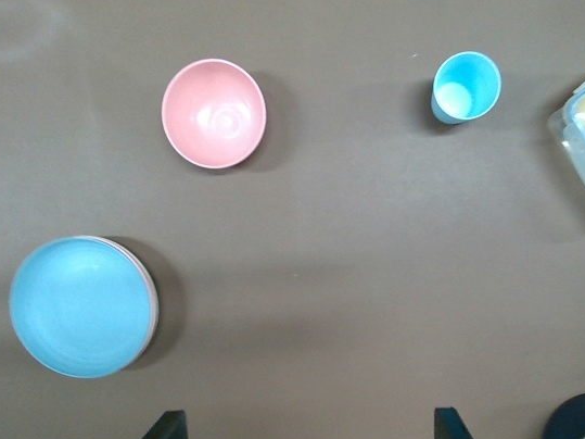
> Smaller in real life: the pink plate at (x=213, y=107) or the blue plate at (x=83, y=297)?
pink plate
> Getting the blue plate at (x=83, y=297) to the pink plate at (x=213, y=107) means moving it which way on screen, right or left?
right
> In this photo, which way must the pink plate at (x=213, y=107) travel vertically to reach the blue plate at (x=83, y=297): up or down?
down
